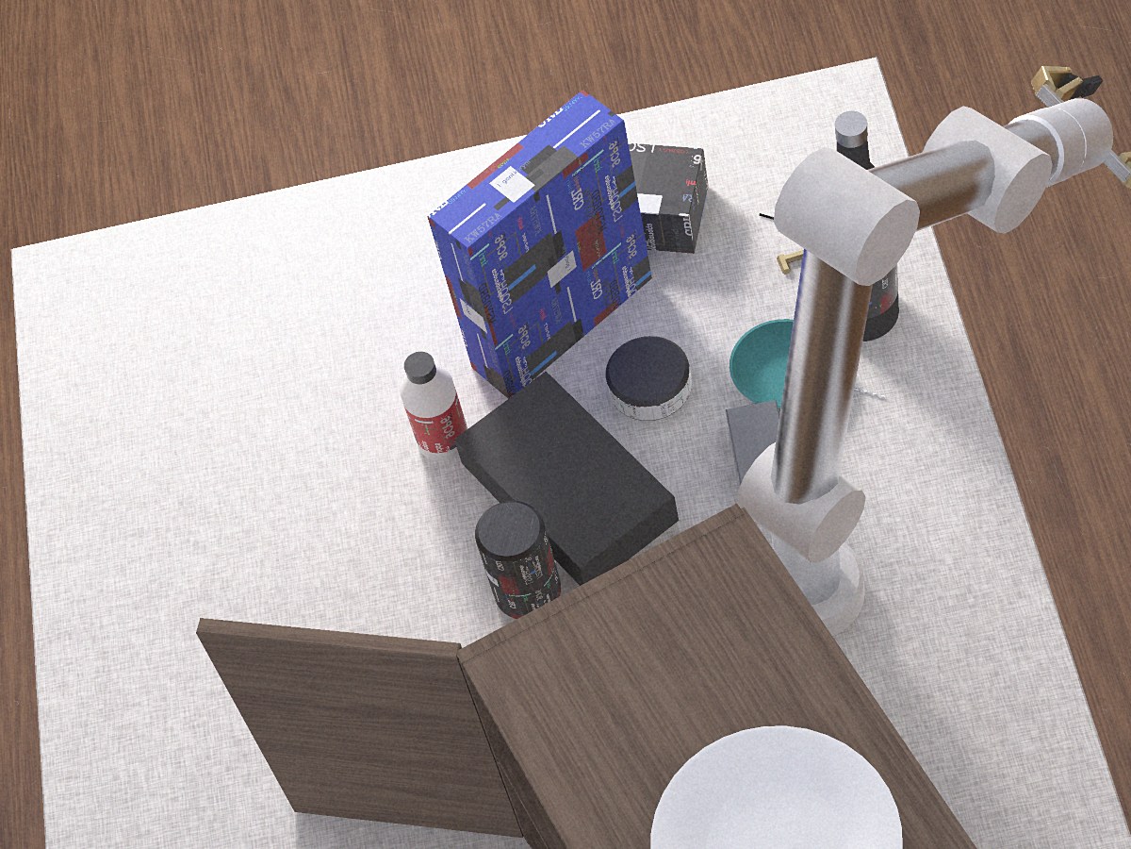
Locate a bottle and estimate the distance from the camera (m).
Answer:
(432, 407), 2.420 m

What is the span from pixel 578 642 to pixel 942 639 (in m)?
0.50

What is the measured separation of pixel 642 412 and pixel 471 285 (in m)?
0.23

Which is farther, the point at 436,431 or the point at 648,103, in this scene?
the point at 648,103

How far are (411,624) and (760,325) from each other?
1.532 feet

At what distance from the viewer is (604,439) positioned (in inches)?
95.74

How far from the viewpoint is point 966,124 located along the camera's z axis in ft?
6.93

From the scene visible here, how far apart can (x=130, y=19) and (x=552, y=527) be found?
202.5 cm

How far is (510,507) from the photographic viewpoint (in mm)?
2316

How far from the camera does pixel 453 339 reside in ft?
8.46

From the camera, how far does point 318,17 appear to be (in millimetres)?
4060

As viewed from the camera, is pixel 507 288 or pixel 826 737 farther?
pixel 507 288

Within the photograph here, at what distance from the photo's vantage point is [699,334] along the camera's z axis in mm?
2542

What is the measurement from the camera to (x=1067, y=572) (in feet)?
10.92

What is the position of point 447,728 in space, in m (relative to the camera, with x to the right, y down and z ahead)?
(-0.100, 0.256, 2.084)

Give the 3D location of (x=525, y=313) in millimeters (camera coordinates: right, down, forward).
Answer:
(-40, -110, 2452)

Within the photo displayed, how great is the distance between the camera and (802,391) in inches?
81.69

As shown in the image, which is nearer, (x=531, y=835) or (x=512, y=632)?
(x=512, y=632)
